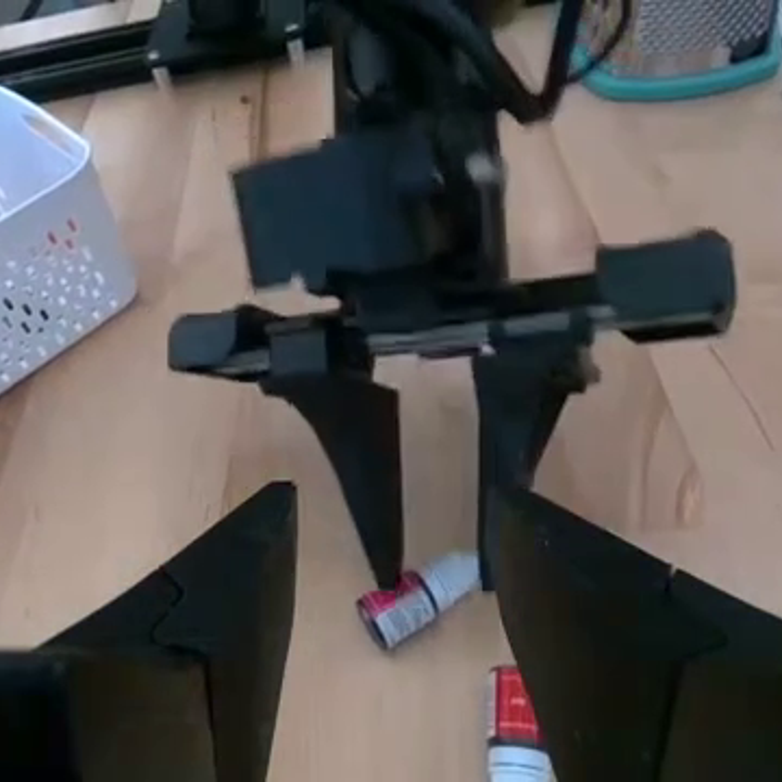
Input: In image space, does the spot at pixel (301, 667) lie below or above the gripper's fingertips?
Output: The spot at pixel (301, 667) appears below the gripper's fingertips in the photo.
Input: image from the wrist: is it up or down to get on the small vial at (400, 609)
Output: Shift down, then it points at the small vial at (400, 609).
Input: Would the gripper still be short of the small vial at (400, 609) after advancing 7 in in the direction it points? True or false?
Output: False.
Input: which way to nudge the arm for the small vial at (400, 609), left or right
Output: Right, no doubt.
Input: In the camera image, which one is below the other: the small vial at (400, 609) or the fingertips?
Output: The small vial at (400, 609) appears below the fingertips in the camera image.
